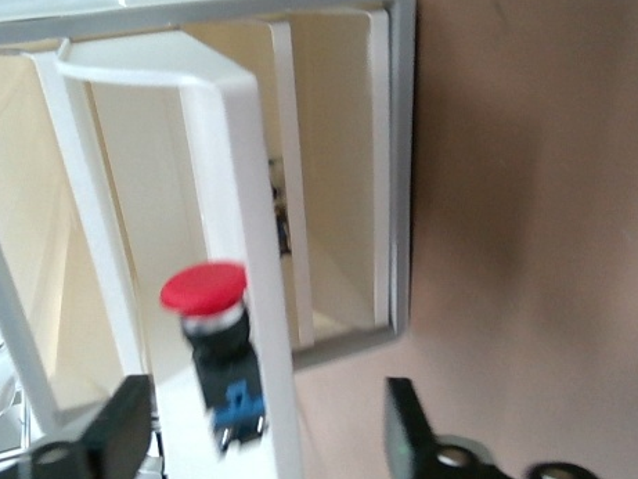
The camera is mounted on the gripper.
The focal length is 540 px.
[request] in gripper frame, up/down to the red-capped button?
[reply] 3 cm up
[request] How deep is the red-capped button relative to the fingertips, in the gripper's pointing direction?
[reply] 5 cm
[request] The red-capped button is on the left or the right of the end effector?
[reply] left
